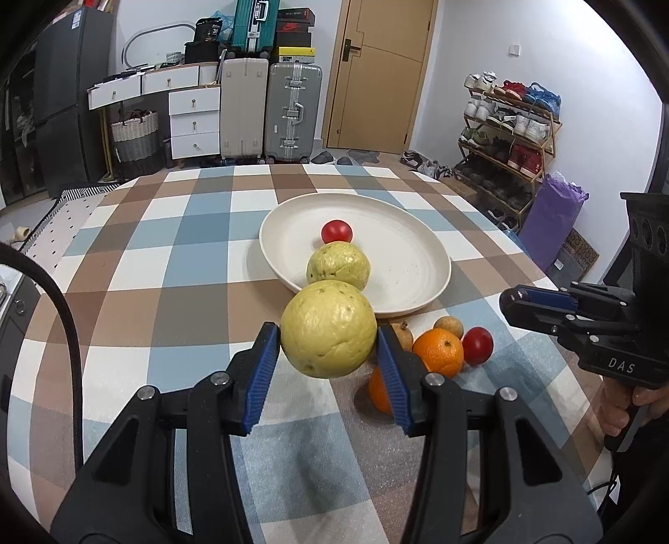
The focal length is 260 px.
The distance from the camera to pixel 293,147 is 195.8 cm.
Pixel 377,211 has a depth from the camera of 33.4 cm.
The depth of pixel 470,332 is 18.5 cm.
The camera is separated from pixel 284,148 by 194.8 cm.
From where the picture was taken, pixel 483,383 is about 17.3 cm away.
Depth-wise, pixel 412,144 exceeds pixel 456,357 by 296.7 cm.
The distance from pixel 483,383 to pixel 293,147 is 210.8 cm.
